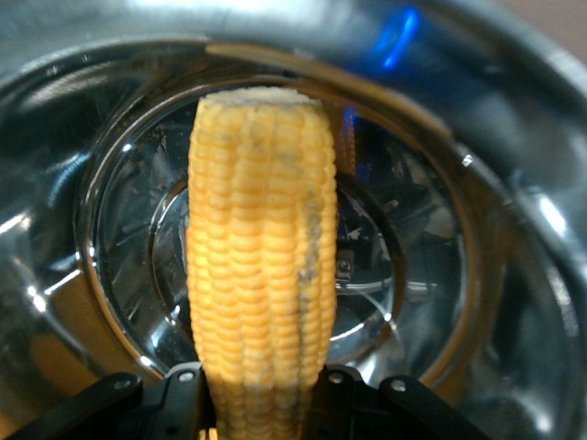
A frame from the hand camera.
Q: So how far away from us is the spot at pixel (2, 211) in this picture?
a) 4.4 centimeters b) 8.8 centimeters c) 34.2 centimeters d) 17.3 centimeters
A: d)
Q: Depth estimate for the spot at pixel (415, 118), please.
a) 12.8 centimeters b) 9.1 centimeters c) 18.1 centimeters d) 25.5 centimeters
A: a)
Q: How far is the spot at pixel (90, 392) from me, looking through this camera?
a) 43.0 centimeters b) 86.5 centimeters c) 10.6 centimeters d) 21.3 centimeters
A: c)
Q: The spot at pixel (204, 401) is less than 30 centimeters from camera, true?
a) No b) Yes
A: b)
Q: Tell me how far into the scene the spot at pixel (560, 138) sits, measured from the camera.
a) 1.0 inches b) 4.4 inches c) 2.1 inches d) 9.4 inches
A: b)
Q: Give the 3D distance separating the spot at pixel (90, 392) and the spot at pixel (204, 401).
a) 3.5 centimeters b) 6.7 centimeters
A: a)
